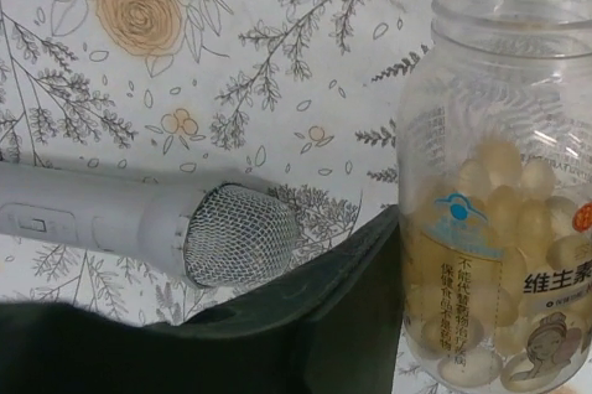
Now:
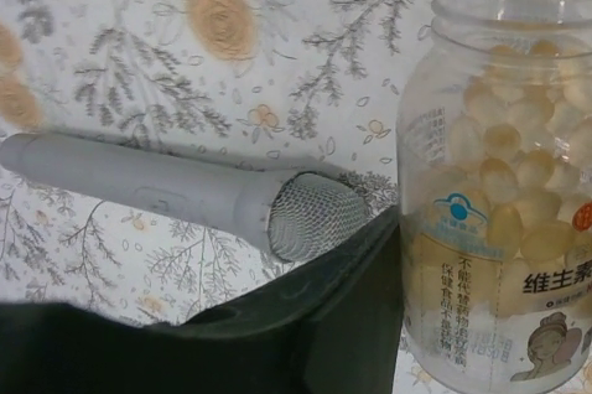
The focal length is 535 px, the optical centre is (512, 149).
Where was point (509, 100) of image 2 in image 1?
moved
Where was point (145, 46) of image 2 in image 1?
[32, 37]
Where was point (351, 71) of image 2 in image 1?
[292, 71]
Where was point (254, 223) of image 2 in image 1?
[166, 240]
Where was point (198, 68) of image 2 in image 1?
[101, 65]
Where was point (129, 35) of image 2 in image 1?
[11, 23]
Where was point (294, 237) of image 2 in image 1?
[215, 256]
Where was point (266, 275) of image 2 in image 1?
[161, 315]
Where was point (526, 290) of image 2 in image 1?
moved
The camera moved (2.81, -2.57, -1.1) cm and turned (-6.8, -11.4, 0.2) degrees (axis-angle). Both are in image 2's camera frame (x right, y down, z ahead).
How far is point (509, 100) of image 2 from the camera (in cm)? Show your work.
Same point in image 1: it moved, so can't triangulate
Depth by eye ≈ 9.3 cm
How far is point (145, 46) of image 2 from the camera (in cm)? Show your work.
Same point in image 1: (32, 37)
Lens distortion: too large to triangulate
Depth by eye ≈ 28.4 cm
